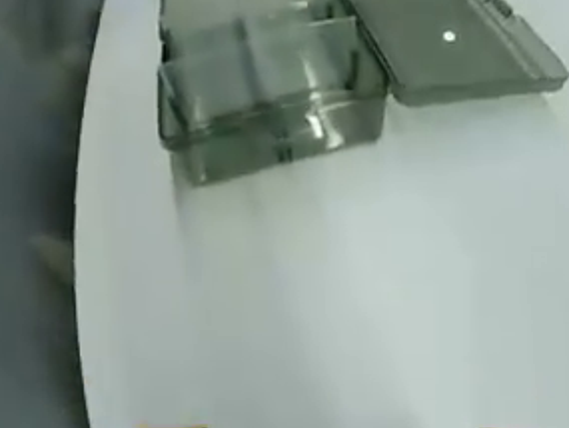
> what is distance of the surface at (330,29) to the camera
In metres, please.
~0.276 m
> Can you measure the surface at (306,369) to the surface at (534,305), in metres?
~0.112 m
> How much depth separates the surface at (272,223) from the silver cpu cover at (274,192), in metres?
The camera can't see the silver cpu cover from here.
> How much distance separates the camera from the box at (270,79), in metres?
~0.266 m
